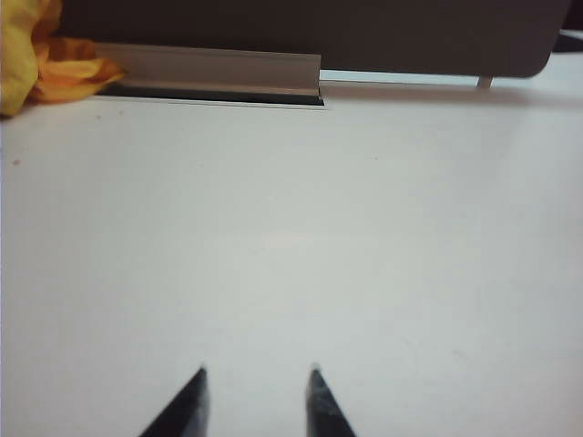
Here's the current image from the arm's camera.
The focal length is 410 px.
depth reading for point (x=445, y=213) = 0.408 meters
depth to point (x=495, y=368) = 0.259 meters
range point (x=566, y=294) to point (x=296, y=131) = 0.368 meters
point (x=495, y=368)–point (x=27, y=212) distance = 0.396 meters
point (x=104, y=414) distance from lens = 0.224 meters
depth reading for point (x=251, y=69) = 0.705 meters
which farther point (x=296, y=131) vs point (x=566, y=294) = point (x=296, y=131)
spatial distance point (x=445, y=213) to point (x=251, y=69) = 0.448 meters
